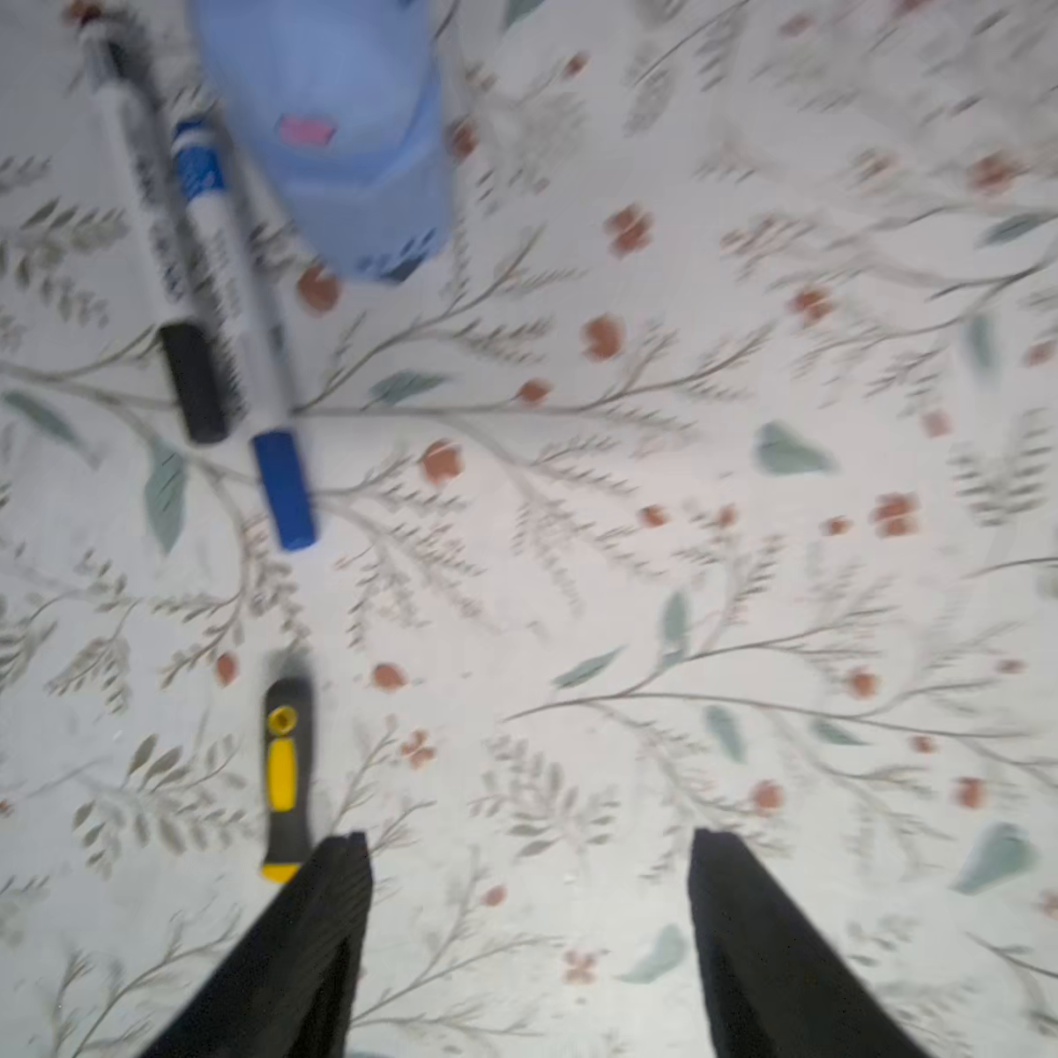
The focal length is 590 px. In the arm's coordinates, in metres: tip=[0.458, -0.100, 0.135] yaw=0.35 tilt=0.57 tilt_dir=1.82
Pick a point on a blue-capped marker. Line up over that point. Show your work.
Blue-capped marker: at (260, 394)
Where the gripper would land: (501, 713)
Gap right in the image ~ -0.081 m
Gap up in the image ~ 0.103 m
Image right, in the arm's axes = (cos(yaw), sin(yaw)) = (cos(0.35), sin(0.35)) = (0.939, 0.343)
Image up, in the arm's axes = (-sin(yaw), cos(yaw)) = (-0.343, 0.939)
Move = gap right * image right + gap up * image up = -0.081 * (0.939, 0.343) + 0.103 * (-0.343, 0.939) = (-0.111, 0.069) m
Goal = tip + move = (0.458, -0.100) + (-0.111, 0.069) = (0.347, -0.031) m
Distance to move = sqrt((-0.111)**2 + 0.069**2) = 0.131 m
Lined up before moving (within 0.02 m)? 0.131 >= 0.02, so no
